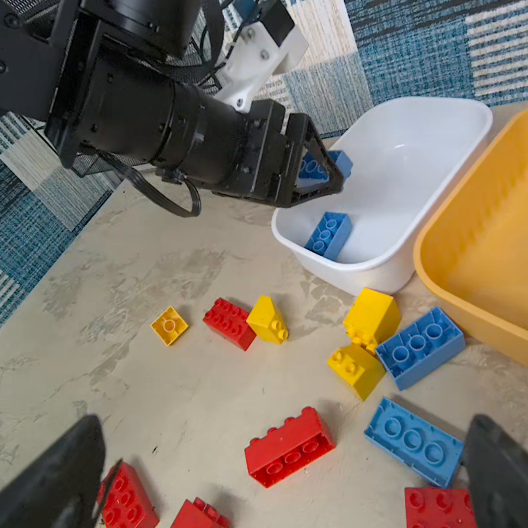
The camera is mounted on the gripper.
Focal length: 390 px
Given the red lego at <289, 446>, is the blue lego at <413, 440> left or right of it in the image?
right
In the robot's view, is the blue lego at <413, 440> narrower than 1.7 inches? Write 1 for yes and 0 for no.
1
